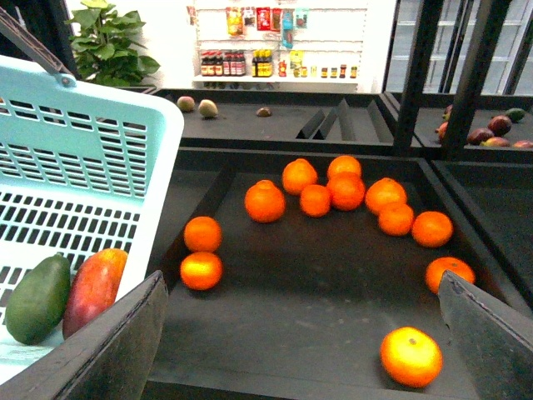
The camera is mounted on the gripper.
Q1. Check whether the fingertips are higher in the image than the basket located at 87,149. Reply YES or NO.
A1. NO

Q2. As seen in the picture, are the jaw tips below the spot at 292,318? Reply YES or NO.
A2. NO

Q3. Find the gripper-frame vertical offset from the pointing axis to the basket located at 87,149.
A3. down: 7.8 centimeters

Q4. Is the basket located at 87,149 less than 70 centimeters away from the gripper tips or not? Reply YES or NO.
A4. YES

